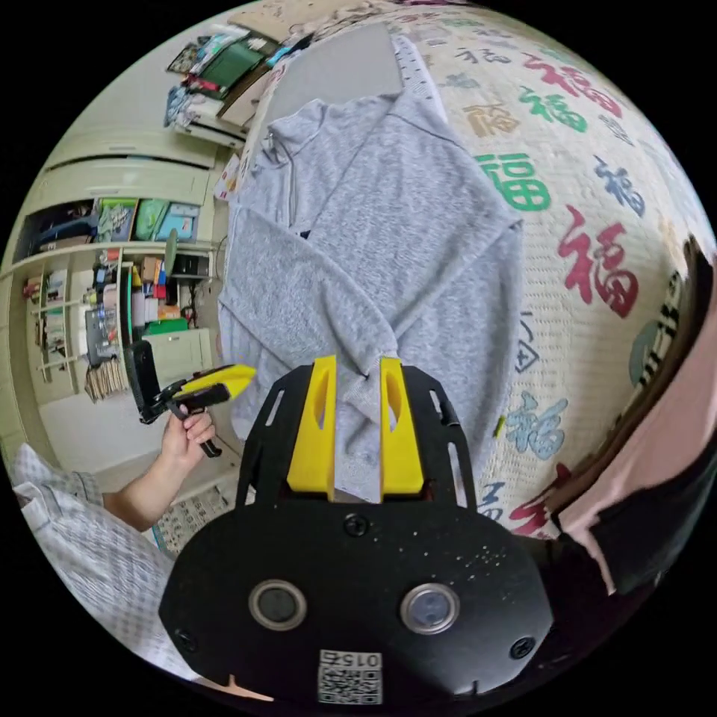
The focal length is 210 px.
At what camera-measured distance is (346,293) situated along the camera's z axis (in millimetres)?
328

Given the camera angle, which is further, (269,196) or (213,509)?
(213,509)

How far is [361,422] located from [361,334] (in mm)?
153

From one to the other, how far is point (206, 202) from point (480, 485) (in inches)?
127.99

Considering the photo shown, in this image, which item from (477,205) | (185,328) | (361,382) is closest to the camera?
(477,205)

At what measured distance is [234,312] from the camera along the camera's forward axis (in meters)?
0.546

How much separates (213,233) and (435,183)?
270.9 cm

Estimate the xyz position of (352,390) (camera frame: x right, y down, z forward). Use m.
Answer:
(-0.015, 0.042, 0.350)

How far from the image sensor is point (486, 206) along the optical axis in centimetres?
19.9

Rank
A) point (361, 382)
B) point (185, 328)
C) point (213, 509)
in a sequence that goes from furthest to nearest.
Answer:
point (185, 328)
point (213, 509)
point (361, 382)

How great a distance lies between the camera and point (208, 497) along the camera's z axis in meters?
1.593

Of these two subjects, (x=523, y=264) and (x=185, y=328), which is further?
(x=185, y=328)

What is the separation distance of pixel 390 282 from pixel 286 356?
0.261 m

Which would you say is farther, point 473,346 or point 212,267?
point 212,267

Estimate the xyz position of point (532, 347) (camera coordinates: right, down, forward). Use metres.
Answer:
(0.231, -0.024, 0.229)

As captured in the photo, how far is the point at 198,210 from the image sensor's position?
165.3 centimetres

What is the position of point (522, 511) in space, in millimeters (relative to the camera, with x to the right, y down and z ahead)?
(291, 265, 259)

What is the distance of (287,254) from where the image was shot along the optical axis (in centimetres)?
38.6

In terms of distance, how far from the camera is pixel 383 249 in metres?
0.289

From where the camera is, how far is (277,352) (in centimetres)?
44.2

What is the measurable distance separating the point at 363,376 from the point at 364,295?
0.414 ft

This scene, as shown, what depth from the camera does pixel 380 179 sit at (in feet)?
0.874

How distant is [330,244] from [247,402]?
1.577 feet
